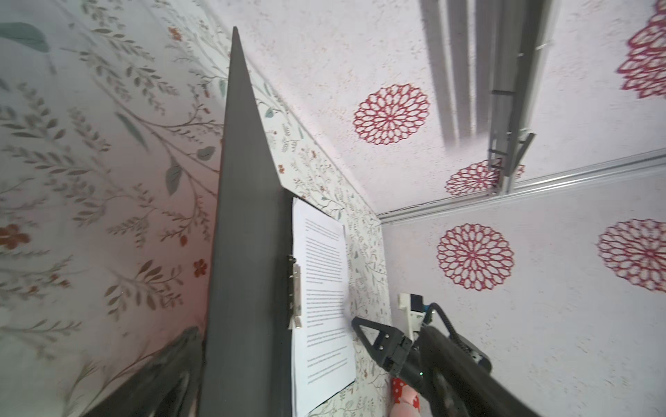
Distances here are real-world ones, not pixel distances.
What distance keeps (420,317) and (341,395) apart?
0.635 ft

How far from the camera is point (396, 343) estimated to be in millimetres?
401

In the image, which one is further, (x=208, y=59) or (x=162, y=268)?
(x=208, y=59)

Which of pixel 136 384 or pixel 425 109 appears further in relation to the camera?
pixel 425 109

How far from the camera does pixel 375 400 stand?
0.53m

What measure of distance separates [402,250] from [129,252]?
0.86m

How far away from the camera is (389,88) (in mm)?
479

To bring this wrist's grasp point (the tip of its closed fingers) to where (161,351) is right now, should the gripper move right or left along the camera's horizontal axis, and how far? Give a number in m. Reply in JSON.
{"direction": "left", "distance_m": 0.050}

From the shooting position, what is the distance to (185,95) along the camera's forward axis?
269mm

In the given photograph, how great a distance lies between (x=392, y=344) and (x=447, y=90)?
47.5 centimetres

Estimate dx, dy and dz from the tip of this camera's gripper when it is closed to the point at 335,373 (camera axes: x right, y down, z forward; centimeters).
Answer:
(4.0, 22.4, 31.4)

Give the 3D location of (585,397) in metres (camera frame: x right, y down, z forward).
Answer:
(0.623, 0.406, 0.534)

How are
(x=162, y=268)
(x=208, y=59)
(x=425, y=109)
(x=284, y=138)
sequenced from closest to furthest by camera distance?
(x=162, y=268)
(x=208, y=59)
(x=284, y=138)
(x=425, y=109)

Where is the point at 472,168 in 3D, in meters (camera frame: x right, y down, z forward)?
(0.474, -0.105, 0.689)

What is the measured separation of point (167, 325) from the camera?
0.656 ft

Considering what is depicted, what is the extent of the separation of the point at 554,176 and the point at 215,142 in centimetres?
92.6

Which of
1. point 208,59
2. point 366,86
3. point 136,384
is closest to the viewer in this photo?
point 136,384

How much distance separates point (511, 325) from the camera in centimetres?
64.2

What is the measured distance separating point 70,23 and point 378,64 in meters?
0.42

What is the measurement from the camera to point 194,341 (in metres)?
0.09

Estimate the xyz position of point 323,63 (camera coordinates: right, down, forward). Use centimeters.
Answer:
(1.8, -25.0, 43.7)

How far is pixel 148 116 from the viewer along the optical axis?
0.23 metres

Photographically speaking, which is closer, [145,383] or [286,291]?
[145,383]

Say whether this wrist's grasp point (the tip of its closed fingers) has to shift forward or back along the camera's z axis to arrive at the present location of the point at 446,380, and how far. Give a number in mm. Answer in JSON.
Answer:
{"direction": "back", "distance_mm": 17}

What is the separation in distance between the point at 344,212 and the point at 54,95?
522 mm

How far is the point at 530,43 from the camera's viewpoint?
29.0 centimetres

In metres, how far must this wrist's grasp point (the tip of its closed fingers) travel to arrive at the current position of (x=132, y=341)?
0.17
